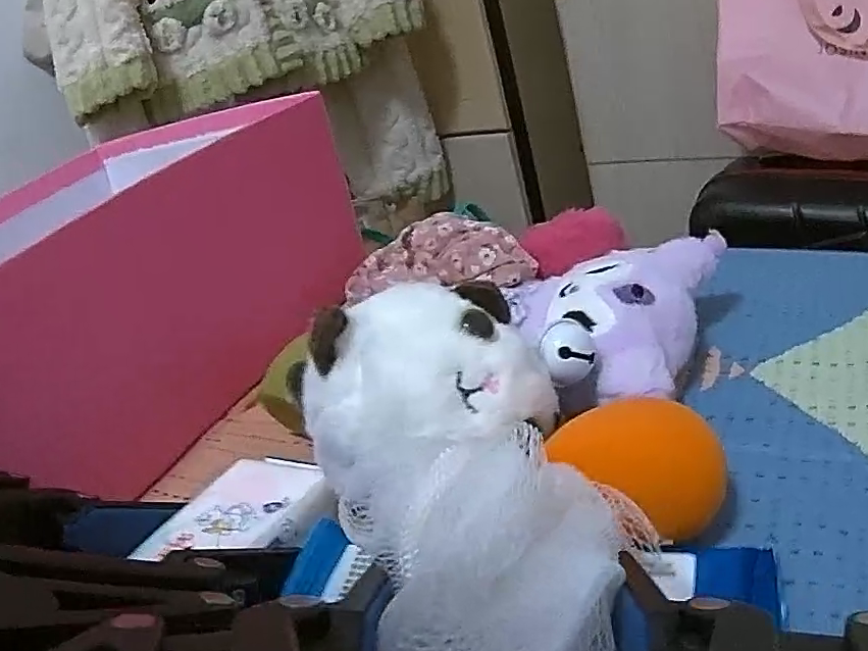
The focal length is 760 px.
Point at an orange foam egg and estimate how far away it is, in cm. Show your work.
Pixel: (641, 456)
Edges: (588, 410), (723, 507)
Apparent size = √((723 - 588)² + (507 - 410)²) = 166 px
Physical size ≈ 4.3 cm
Distance = focal length · physical size / apparent size = 760 · 4.3 / 166 = 19.7 cm
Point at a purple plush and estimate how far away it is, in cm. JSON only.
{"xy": [630, 323], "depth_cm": 24.5}
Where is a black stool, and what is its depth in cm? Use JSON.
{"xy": [845, 216], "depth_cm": 73.2}
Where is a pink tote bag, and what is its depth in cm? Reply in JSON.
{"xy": [855, 43], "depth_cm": 70.2}
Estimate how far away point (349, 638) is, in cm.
10.0
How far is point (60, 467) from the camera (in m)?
0.245
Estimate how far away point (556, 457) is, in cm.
18.3
